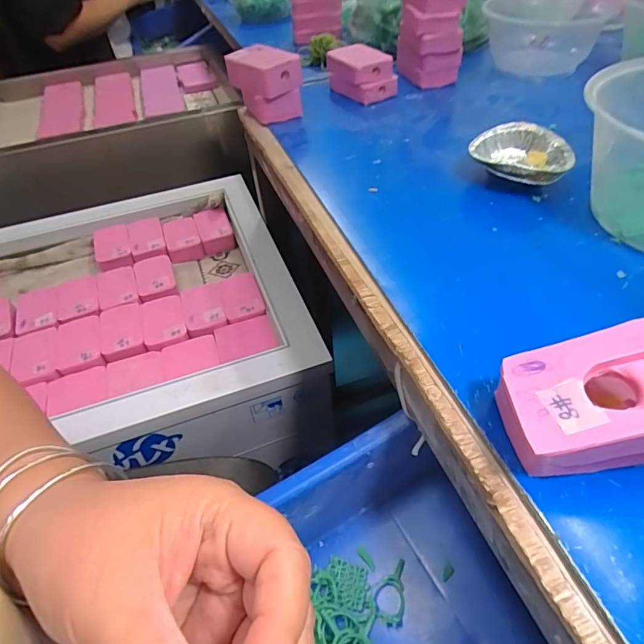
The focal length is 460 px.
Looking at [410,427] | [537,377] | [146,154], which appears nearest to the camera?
[537,377]

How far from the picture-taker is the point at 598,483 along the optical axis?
0.189m

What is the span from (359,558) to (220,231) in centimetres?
46.3

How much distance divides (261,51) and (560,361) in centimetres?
42.9

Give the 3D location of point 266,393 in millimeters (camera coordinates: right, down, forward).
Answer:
(-54, 69, 444)

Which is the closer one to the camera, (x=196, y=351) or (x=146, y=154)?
(x=196, y=351)

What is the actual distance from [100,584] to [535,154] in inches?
14.97

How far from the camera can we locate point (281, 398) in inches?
18.22

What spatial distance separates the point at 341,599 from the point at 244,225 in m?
0.480

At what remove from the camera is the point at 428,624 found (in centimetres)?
27.7

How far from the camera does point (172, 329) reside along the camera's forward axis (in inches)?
19.90

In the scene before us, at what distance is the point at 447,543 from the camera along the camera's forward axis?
301 mm

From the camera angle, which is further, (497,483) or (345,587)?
(345,587)

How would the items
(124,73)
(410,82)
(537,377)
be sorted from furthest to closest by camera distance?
(124,73) → (410,82) → (537,377)

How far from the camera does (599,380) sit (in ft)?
0.641

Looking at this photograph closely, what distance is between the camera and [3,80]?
0.923 metres

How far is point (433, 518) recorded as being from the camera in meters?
0.311

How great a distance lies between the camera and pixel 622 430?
16.6 cm

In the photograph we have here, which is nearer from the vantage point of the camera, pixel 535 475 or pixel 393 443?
pixel 535 475

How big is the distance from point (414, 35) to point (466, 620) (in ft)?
1.672

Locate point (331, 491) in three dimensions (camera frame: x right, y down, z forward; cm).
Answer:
(0.6, 10.7, 29.0)

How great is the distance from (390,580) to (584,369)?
0.195 metres

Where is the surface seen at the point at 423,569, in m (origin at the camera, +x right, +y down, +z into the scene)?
(0.066, 0.160, 0.296)
